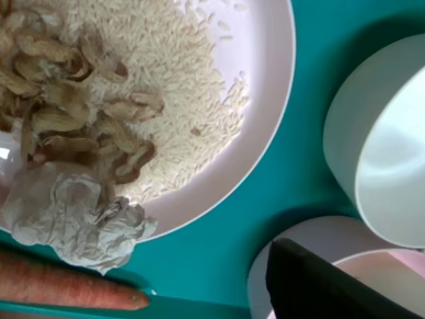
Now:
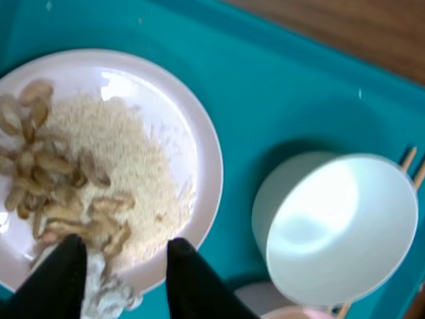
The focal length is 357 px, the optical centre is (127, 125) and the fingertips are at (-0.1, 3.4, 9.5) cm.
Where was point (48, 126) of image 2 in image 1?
out of view
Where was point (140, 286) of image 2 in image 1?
[170, 221]
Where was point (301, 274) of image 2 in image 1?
[392, 207]
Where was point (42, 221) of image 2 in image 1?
[32, 135]
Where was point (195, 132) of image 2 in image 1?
[253, 6]
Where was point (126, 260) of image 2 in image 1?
[151, 188]
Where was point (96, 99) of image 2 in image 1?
out of view
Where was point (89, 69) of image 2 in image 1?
out of view
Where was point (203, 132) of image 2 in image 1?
[266, 6]
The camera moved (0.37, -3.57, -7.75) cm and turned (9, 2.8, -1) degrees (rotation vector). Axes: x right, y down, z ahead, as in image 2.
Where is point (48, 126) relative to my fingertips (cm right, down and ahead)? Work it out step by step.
In image 1: out of view, so can't triangulate
Depth by eye ≈ 24.0 cm
Right of the camera = (x - centre x) × depth / focal length = (48 - 127) × 24.0 / 357 = -5.3 cm
Down from the camera = (y - centre y) × depth / focal length = (126 - 125) × 24.0 / 357 = 0.1 cm
Offset = (right, down, depth) - fingertips = (-5.3, 0.1, 24.0) - (-0.1, 3.4, 9.5) = (-5.2, -3.3, 14.5) cm
Is that point where the fingertips would close? no
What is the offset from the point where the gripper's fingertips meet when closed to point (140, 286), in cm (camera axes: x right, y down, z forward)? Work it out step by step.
In image 1: (170, 221)
Lens distortion: small
Corrected for the turn = (170, 221) rotated by (-9, -2.8, 1) degrees = (152, 284)
Shift in x = 152 - 140 = 12 px
Pixels from centre = 152 - 127 = 25 px
Depth = (focal length × move right - pixels from centre × move ahead) / shift = (357 × 0.37 - 25 × (-7.75)) / 12 = (132.09 - (-193.75)) / 12 = 325.84 / 12 = 27.2 cm
Right of the camera = (x - centre x) × depth / focal length = (140 - 127) × 27.2 / 357 = 1.0 cm
Down from the camera = (y - centre y) × depth / focal length = (286 - 125) × 27.2 / 357 = 12.3 cm
Offset = (right, down, depth) - fingertips = (1.0, 12.3, 27.2) - (-0.1, 3.4, 9.5) = (1.1, 8.9, 17.7) cm
Is that point where the fingertips would close? no
